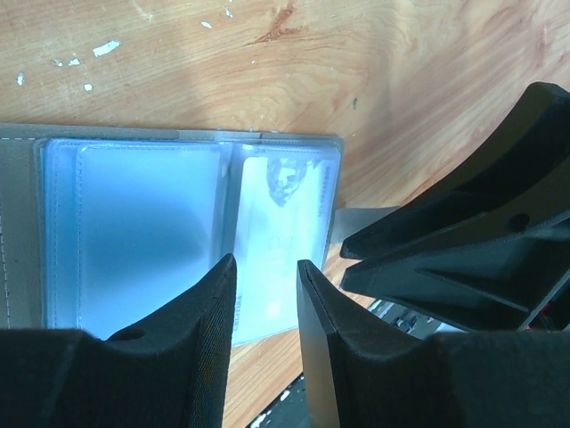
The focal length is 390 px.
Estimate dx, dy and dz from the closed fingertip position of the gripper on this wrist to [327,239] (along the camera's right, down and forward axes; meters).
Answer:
(0.031, -0.006, 0.070)

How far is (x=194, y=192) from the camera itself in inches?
5.62

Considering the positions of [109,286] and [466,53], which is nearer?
[109,286]

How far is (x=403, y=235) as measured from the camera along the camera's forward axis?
20.3 centimetres

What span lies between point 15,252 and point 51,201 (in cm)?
1.9

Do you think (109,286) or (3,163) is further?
(109,286)

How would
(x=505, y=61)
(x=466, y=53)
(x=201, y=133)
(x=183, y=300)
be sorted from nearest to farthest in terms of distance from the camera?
(x=183, y=300), (x=201, y=133), (x=466, y=53), (x=505, y=61)

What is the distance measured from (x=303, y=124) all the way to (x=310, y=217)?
0.148 ft

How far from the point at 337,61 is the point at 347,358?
0.546 ft

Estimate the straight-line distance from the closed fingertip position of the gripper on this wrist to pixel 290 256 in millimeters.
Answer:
40

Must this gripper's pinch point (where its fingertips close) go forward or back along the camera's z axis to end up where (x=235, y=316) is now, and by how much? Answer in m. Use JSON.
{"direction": "forward", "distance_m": 0.026}

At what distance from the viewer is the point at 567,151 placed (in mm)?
170

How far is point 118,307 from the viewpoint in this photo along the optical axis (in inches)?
5.18

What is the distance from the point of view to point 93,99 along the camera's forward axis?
4.65 inches

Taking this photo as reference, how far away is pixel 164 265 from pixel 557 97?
17.3 centimetres

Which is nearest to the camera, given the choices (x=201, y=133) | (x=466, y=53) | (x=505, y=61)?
(x=201, y=133)

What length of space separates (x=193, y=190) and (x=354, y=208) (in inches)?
4.87

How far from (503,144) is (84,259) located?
0.587 feet

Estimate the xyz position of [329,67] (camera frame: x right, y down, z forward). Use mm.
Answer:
(21, -71, 189)

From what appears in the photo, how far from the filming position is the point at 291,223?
0.595 ft

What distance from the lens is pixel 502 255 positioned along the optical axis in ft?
0.55

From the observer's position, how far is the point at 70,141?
0.11m

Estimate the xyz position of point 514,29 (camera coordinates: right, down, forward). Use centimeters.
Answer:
(19.6, -15.8, 33.6)

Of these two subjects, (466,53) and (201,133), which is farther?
(466,53)

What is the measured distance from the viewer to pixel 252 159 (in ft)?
0.51

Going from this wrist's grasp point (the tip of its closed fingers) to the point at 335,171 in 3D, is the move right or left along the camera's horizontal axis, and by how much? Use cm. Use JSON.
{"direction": "right", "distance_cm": 3.2}

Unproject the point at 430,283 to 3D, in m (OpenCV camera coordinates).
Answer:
(0.068, 0.033, 0.182)
